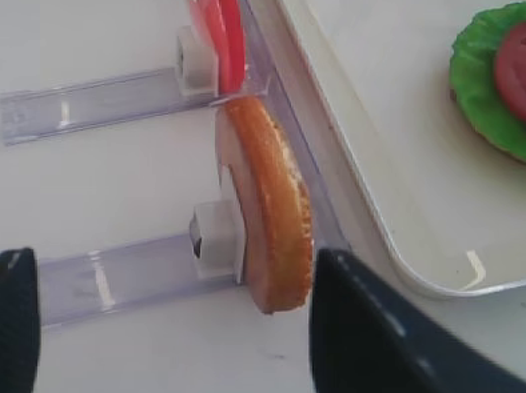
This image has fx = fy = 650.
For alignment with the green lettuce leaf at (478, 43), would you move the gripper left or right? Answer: Looks like right.
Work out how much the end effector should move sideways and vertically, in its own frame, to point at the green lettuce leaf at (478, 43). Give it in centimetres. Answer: Go 18.3cm to the right and 2.7cm down.
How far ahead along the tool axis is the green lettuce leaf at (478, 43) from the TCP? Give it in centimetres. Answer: That'd be 27.3cm.
